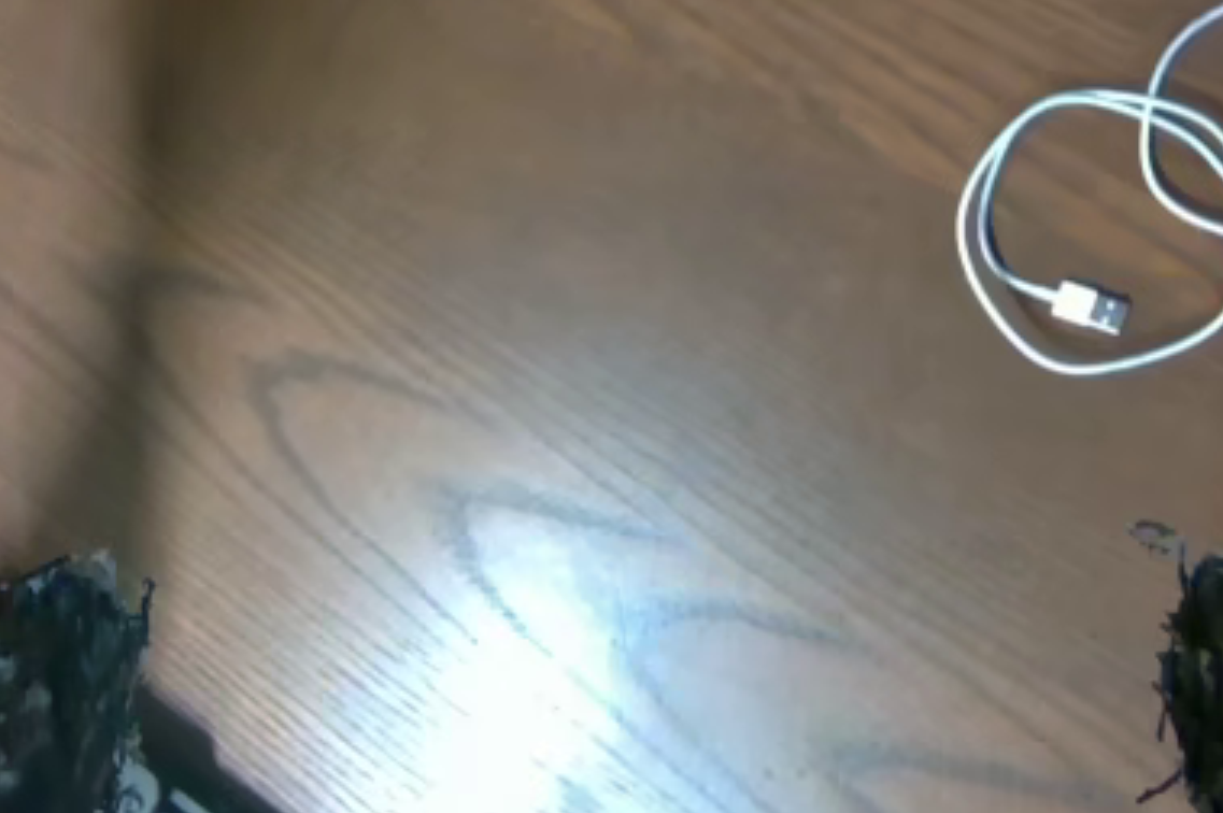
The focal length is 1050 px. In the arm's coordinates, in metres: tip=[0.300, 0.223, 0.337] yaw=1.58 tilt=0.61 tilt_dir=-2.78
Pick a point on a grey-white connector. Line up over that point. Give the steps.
Grey-white connector: pixel (1089, 308)
Spot straight below the gripper: (823, 487)
Error right in the picture ≈ 0.104 m
Error up in the picture ≈ 0.071 m
Picture right, in the arm's axes = (cos(yaw), sin(yaw)) = (cos(1.58), sin(1.58)) = (-0.009, 1.000)
Picture up, in the arm's axes = (-sin(yaw), cos(yaw)) = (-1.000, -0.009)
Move = error right * picture right + error up * picture up = 0.104 * (-0.009, 1.000) + 0.071 * (-1.000, -0.009) = (-0.072, 0.103) m
Goal = tip + move = (0.300, 0.223) + (-0.072, 0.103) = (0.228, 0.326) m
Length of the move = sqrt((-0.072)^2 + 0.103^2) = 0.126 m
Lined up to begin with (within 0.02 m)? 0.126 >= 0.02, so no
